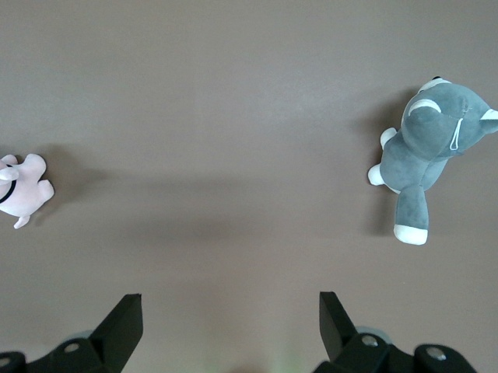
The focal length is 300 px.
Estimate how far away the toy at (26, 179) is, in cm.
60.9
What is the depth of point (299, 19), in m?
0.546
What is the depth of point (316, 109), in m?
0.574
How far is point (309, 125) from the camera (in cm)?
58.1
